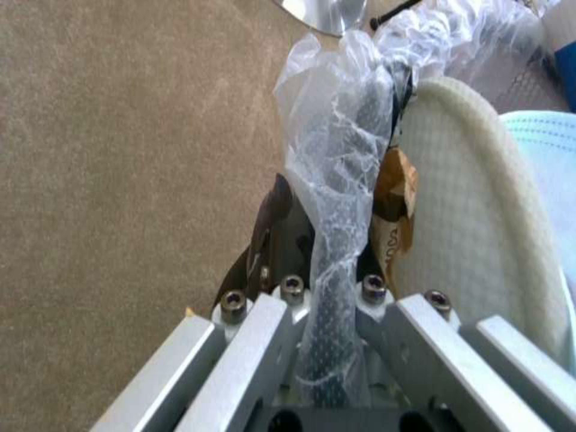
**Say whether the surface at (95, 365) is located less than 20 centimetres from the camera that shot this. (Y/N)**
N

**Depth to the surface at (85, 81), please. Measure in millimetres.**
455 millimetres.

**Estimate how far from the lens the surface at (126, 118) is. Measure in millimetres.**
Roughly 471 millimetres from the viewpoint.

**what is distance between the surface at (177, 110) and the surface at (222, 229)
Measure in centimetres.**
The distance is about 18.6 centimetres.

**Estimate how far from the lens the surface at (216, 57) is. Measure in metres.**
I'd say 0.610 metres.

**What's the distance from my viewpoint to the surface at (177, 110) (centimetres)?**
Around 52.5 centimetres.

